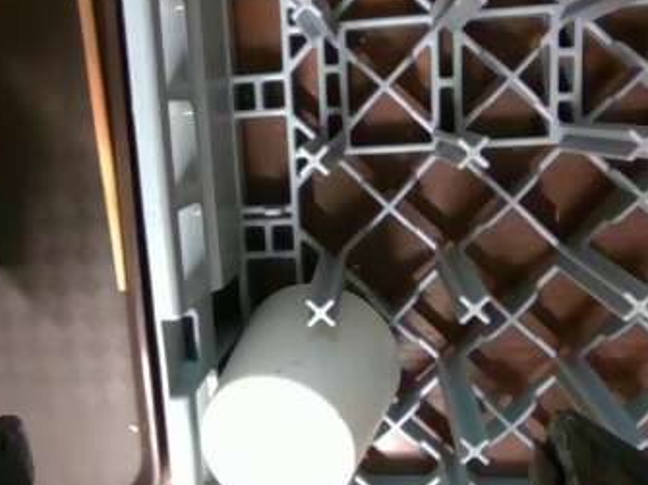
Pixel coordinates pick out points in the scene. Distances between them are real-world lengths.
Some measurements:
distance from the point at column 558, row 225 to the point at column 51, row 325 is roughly 10.4 inches
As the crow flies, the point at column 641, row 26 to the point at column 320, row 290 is 7.1 inches.
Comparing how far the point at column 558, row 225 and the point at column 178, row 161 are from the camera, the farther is the point at column 558, row 225.
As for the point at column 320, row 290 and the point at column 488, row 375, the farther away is the point at column 488, row 375.
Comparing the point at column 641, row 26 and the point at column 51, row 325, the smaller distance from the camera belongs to the point at column 641, row 26.
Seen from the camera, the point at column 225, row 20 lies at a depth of 11.1 inches.
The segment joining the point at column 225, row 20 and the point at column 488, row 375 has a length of 8.4 inches.
